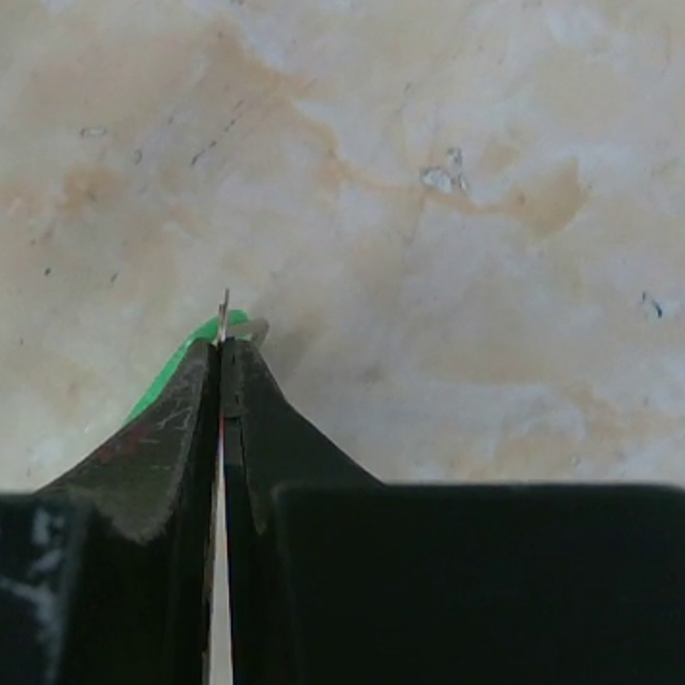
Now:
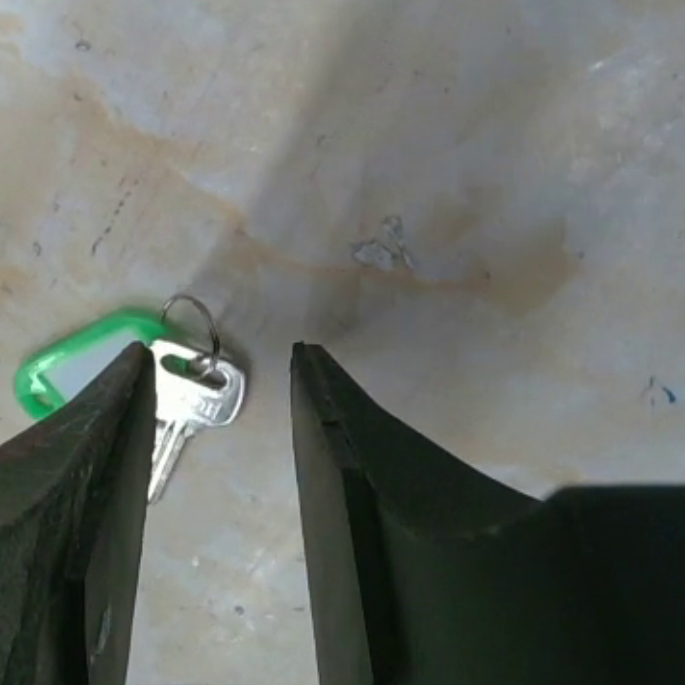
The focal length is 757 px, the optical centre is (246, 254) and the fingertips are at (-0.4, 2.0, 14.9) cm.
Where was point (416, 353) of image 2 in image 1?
[464, 267]
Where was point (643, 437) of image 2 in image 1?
[641, 349]
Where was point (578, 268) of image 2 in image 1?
[587, 197]
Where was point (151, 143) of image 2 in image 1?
[272, 76]
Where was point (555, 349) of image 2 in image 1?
[572, 266]
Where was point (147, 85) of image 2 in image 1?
[281, 33]
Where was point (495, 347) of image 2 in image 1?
[526, 262]
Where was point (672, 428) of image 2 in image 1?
[662, 339]
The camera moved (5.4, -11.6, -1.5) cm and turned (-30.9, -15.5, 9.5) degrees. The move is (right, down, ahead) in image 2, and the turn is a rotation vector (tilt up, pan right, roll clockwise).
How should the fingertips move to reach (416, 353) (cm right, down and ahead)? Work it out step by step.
In image 1: (464, 267)
Lens distortion: small
With the camera's turn undone = (464, 267) rotated by (30.9, 15.5, -9.5) degrees = (740, -290)
Disparity in y = -290 - 353 = -643 px
Pixels from centre = -290 - 254 = -544 px
Depth = (focal length * move down - pixels from centre * move ahead) / disparity = (757 * (-11.6) - (-544) * (-1.5)) / (-643) = (-8781.2 - 816) / (-643) = -9597.2 / (-643) = 14.9 cm
Right of the camera = (x - centre x) * depth / focal length = (416 - 246) * 14.9 / 757 = 3.3 cm
Down from the camera = (y - centre y) * depth / focal length = (353 - 254) * 14.9 / 757 = 1.9 cm
From the fingertips = (right, down, depth) - fingertips = (3.3, 1.9, 14.9) - (-0.4, 2.0, 14.9) = (3.7, -0.1, 0.0) cm
Would closing now pinch that exact spot? maybe
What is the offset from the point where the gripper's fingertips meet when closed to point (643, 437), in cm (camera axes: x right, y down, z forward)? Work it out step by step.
In image 1: (641, 349)
Lens distortion: small
With the camera's turn undone = (641, 349) rotated by (30.9, 15.5, -9.5) degrees = (1008, -228)
Disparity in y = -228 - 437 = -665 px
Pixels from centre = -228 - 254 = -482 px
Depth = (focal length * move down - pixels from centre * move ahead) / disparity = (757 * (-11.6) - (-482) * (-1.5)) / (-665) = (-8781.2 - 723) / (-665) = -9504.2 / (-665) = 14.3 cm
Right of the camera = (x - centre x) * depth / focal length = (643 - 246) * 14.3 / 757 = 7.5 cm
Down from the camera = (y - centre y) * depth / focal length = (437 - 254) * 14.3 / 757 = 3.5 cm
From the fingertips = (right, down, depth) - fingertips = (7.5, 3.5, 14.3) - (-0.4, 2.0, 14.9) = (7.9, 1.5, -0.6) cm
Would closing now pinch that exact spot? no
